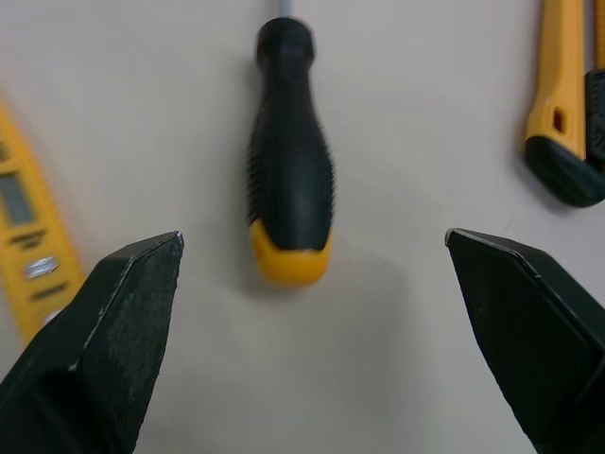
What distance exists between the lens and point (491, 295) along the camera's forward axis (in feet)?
0.257

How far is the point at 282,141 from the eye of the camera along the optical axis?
107 millimetres

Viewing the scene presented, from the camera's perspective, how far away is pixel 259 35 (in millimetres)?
125

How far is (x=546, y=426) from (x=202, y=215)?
0.096m

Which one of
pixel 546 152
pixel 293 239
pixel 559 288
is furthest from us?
pixel 546 152

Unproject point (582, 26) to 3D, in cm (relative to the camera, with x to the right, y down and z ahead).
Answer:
(12.3, -8.7, 16.0)

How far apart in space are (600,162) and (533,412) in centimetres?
11.7

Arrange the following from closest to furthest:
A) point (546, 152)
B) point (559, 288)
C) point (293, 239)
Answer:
point (559, 288), point (293, 239), point (546, 152)

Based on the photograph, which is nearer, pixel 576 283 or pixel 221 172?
pixel 576 283

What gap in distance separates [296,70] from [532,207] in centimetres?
9.9

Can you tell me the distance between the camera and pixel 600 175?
5.29 inches

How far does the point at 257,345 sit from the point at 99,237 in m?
0.056

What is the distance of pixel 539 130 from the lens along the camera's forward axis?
0.139m

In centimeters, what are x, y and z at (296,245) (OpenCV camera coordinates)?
(-0.2, 0.5, 9.9)

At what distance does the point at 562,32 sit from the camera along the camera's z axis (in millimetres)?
155

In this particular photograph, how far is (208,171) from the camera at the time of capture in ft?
0.384

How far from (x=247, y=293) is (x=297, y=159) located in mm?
41

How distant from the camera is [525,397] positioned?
0.067 m

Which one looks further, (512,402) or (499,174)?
(499,174)

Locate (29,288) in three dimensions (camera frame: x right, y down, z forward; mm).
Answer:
(-74, 17, 97)

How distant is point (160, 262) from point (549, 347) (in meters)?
0.078

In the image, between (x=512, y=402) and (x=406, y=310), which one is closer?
(x=512, y=402)

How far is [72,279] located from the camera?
0.326 ft
